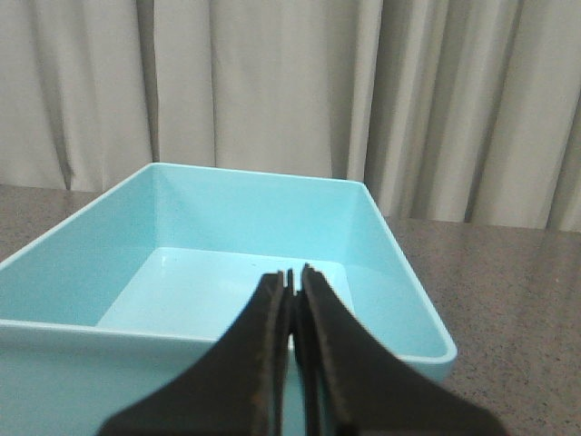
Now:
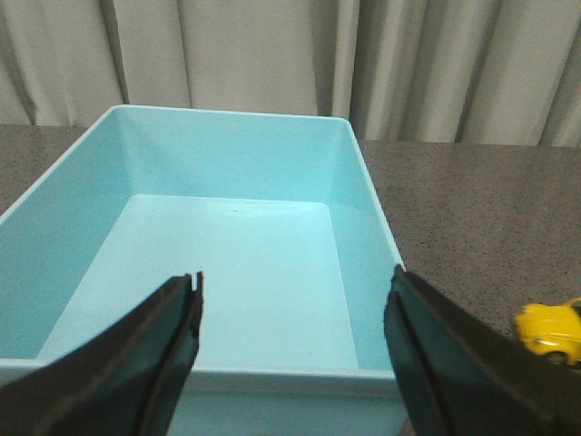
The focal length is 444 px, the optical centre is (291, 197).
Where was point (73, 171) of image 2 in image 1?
[113, 208]
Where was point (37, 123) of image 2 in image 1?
[72, 188]
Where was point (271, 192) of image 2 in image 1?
[289, 249]
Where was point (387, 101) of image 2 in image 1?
[398, 179]
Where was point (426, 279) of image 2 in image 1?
hidden
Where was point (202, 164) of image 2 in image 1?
[225, 220]
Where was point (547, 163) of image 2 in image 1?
[556, 242]
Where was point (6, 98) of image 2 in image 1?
[48, 164]
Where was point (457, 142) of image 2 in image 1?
[466, 222]
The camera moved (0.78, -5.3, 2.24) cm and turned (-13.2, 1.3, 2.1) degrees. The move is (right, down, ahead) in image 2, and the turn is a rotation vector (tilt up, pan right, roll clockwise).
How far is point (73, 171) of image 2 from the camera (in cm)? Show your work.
In image 1: (113, 208)
Lens distortion: small
Without the rotation = (113, 208) rotated by (13.2, -1.3, -2.1) degrees = (96, 111)
Parallax in y = 111 - 171 = -60 px
Pixels from centre = 111 - 197 = -86 px
Depth = (focal length * move down - pixels from centre * move ahead) / parallax = (444 * (-5.3) - (-86) * 2.24) / (-60) = (-2353.2 - (-192.64)) / (-60) = -2160.56 / (-60) = 36.0 cm
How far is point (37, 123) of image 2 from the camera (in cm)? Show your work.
In image 1: (72, 188)
Lens distortion: small
Without the rotation = (72, 188) rotated by (13.2, -1.3, -2.1) degrees = (50, 91)
Parallax in y = 91 - 123 = -32 px
Pixels from centre = 91 - 197 = -106 px
Depth = (focal length * move down - pixels from centre * move ahead) / parallax = (444 * (-5.3) - (-106) * 2.24) / (-32) = (-2353.2 - (-237.44)) / (-32) = -2115.76 / (-32) = 66.1 cm
